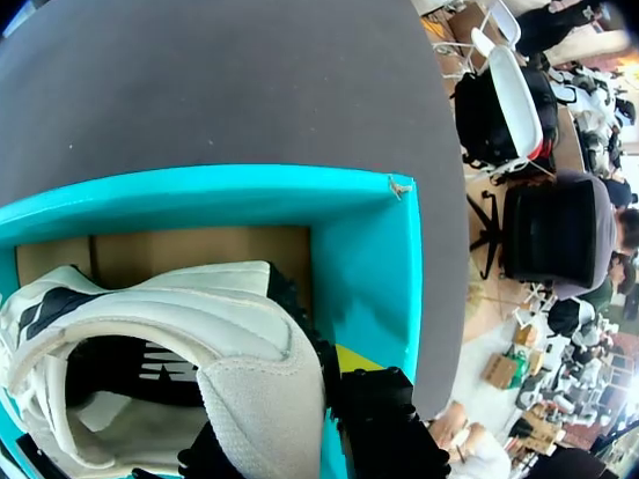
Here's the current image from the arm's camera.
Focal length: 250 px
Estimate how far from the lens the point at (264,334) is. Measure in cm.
7.4
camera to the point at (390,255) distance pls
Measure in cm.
10.7
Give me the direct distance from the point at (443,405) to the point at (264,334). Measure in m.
0.417
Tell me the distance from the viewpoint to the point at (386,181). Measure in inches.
3.6
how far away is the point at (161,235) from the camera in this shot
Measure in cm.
17.9
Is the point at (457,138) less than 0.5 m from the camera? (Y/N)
Y.
